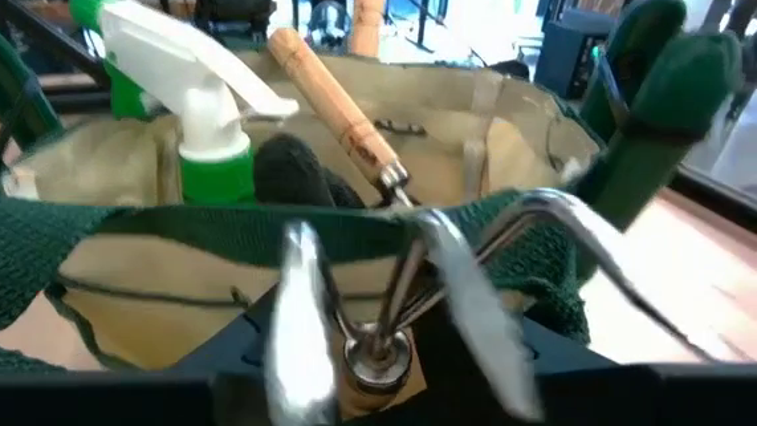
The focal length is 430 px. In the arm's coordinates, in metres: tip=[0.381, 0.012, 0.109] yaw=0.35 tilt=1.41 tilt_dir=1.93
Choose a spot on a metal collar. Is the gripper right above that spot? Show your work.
Metal collar: pixel (373, 361)
Going straight down, the gripper lands: below the picture
Offset right in the picture ≈ -0.002 m
Offset up in the picture ≈ -0.026 m, ignoring height (the point only appears above the landing spot because of the viewpoint)
Picture right, in the arm's axes = (cos(yaw), sin(yaw)) = (cos(0.35), sin(0.35)) = (0.939, 0.343)
Picture up, in the arm's axes = (-sin(yaw), cos(yaw)) = (-0.343, 0.939)
Move = offset right * picture right + offset up * picture up = -0.002 * (0.939, 0.343) + (-0.026) * (-0.343, 0.939) = (0.007, -0.025) m
Goal = tip + move = (0.381, 0.012) + (0.007, -0.025) = (0.388, -0.013) m
Length of the move = sqrt(0.007^2 + (-0.025)^2) = 0.026 m
Lined up (within 0.02 m)? 0.026 >= 0.02, so no
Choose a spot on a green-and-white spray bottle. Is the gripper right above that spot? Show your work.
Green-and-white spray bottle: pixel (194, 93)
Going straight down, the gripper lands: below the picture
Offset right in the picture ≈ -0.057 m
Offset up in the picture ≈ 0.065 m
Picture right, in the arm's axes = (cos(yaw), sin(yaw)) = (cos(0.35), sin(0.35)) = (0.939, 0.343)
Picture up, in the arm's axes = (-sin(yaw), cos(yaw)) = (-0.343, 0.939)
Move = offset right * picture right + offset up * picture up = -0.057 * (0.939, 0.343) + 0.065 * (-0.343, 0.939) = (-0.076, 0.041) m
Goal = tip + move = (0.381, 0.012) + (-0.076, 0.041) = (0.305, 0.053) m
Length of the move = sqrt((-0.076)^2 + 0.041^2) = 0.086 m
Lined up (within 0.02 m)? 0.086 >= 0.02, so no
